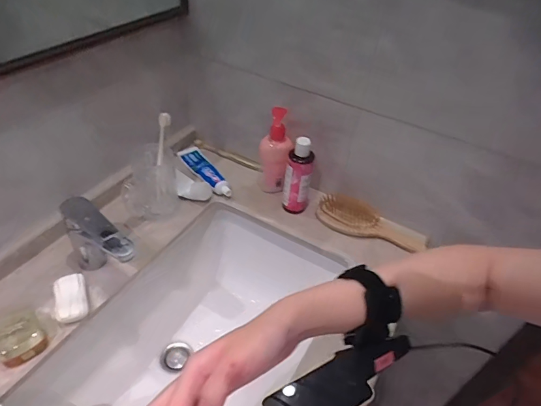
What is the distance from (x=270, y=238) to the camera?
82.3 cm

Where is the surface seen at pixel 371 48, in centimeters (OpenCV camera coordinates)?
(20.7, -31.6, 79.2)

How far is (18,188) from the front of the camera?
646mm

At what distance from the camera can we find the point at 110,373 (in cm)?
71.4

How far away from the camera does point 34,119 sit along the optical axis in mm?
641

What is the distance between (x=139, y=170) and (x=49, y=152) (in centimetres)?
15.1

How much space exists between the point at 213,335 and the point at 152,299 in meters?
0.146

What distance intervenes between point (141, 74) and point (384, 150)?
52.3 centimetres

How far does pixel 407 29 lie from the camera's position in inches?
25.51

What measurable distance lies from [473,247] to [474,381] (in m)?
0.705

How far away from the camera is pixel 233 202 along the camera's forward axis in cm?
81.4

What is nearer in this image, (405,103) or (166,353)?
(405,103)

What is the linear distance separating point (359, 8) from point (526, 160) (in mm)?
367

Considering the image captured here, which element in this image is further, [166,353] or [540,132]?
[166,353]

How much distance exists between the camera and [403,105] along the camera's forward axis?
24.69 inches

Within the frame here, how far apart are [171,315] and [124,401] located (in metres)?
0.178

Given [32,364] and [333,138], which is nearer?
[32,364]

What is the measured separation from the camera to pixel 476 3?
1.701 ft

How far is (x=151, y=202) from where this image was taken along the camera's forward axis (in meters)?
0.741

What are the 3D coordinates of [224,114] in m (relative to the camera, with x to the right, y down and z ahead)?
(-0.106, -0.206, 0.902)

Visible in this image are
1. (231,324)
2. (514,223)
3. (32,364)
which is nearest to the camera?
(32,364)

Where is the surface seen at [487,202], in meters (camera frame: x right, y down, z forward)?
(0.376, -0.001, 0.673)

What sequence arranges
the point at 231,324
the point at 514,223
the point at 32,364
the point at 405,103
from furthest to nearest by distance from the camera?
the point at 231,324 → the point at 514,223 → the point at 405,103 → the point at 32,364
